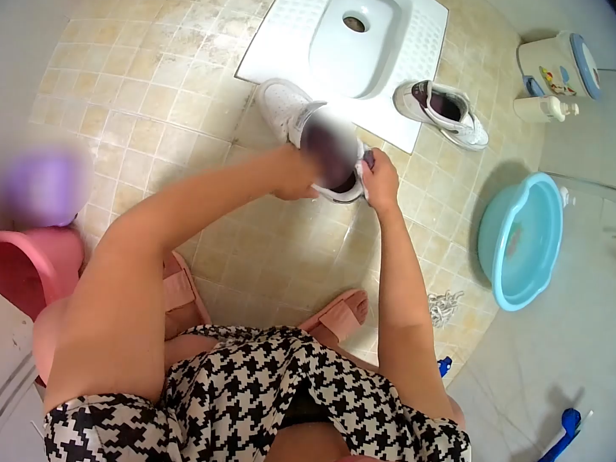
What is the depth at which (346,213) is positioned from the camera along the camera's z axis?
0.58 meters

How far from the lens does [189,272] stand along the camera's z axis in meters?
0.52

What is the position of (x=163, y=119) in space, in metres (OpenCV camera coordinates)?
(-0.289, -0.233, 0.441)

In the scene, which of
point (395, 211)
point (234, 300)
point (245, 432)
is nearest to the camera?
point (245, 432)

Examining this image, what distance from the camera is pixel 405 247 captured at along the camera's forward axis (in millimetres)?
395

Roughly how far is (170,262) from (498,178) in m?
0.91

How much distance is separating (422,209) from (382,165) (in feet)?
0.76

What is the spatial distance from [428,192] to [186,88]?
60.0cm

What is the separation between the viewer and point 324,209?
22.20 inches

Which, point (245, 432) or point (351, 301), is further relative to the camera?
point (351, 301)

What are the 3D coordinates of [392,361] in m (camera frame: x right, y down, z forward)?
(0.113, 0.166, 0.294)

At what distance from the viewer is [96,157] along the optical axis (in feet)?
1.37

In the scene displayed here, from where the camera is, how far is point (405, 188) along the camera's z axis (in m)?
0.58

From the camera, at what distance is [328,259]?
0.59m

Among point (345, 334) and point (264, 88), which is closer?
point (264, 88)

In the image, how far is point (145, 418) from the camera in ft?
0.34

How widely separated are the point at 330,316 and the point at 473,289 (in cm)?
50.2

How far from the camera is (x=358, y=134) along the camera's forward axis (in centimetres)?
52.5

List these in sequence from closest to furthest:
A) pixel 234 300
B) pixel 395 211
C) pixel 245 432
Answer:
pixel 245 432
pixel 395 211
pixel 234 300

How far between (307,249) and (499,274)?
0.49 metres

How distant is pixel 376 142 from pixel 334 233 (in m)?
0.23

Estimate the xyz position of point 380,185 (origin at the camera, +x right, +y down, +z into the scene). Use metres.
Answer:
(0.124, -0.077, 0.431)

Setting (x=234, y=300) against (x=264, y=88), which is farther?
(x=234, y=300)
